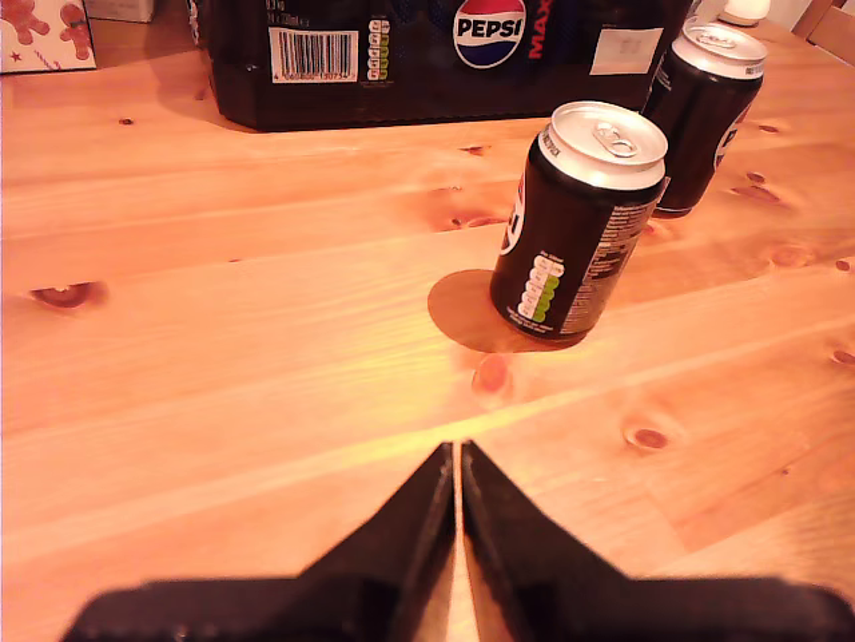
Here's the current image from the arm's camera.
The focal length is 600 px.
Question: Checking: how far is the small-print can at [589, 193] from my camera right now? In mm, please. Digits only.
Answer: 264

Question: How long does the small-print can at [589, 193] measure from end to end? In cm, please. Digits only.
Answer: 12.0

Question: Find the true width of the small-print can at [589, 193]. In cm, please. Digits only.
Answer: 6.1

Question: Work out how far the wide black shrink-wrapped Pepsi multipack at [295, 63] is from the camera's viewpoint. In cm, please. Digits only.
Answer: 41.2

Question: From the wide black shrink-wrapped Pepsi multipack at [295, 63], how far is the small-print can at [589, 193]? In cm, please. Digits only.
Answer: 25.1

